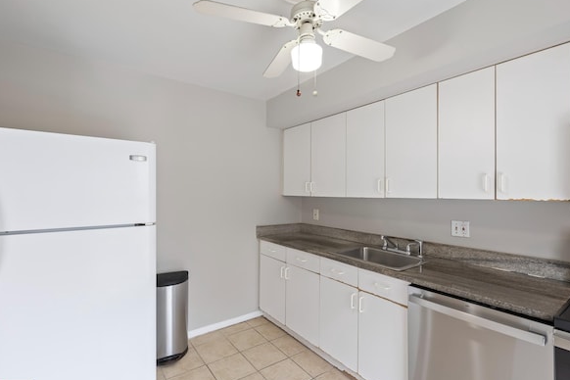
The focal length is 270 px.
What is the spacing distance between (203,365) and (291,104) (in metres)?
2.47

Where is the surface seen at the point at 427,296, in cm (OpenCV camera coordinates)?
(81, 60, 157)

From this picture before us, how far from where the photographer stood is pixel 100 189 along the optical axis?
142cm

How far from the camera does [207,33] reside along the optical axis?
1813mm

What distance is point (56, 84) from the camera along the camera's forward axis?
79.9 inches

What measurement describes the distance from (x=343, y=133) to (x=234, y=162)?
1154mm

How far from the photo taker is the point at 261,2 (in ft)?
4.96

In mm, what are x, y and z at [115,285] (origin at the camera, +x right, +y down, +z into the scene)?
(-914, 514, 1441)

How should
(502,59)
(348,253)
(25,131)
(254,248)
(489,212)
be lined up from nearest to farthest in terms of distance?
(25,131), (502,59), (489,212), (348,253), (254,248)

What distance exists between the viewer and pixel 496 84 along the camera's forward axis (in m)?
1.60

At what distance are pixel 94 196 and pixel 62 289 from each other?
47 centimetres

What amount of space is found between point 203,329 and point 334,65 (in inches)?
107

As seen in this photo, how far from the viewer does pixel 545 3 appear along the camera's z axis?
1277mm

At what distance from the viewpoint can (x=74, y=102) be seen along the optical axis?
2093 mm

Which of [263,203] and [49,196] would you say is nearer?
[49,196]

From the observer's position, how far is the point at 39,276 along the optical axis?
1.25m

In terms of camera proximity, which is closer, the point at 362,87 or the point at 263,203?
the point at 362,87

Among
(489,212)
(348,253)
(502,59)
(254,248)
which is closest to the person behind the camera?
(502,59)

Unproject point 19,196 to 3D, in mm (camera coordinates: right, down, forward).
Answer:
(-1218, 30, 1224)

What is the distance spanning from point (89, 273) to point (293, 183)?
209 cm

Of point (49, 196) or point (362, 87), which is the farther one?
point (362, 87)

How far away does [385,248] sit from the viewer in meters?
2.45

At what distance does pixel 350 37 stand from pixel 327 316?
194 centimetres
